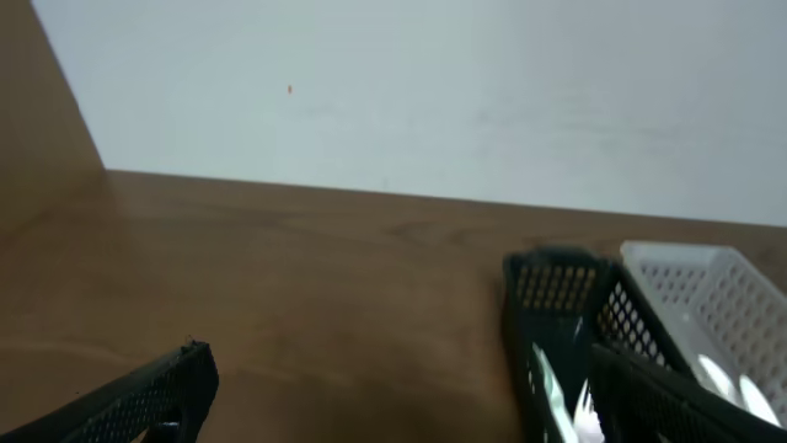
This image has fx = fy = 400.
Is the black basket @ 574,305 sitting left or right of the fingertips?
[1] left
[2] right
2
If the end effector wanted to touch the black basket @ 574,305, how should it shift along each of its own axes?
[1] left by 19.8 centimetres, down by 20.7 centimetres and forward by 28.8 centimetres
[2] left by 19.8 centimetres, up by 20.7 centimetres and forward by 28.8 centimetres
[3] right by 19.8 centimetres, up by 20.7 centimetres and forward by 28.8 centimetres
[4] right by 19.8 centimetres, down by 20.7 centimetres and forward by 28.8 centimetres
4
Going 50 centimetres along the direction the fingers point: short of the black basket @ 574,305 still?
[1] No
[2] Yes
1
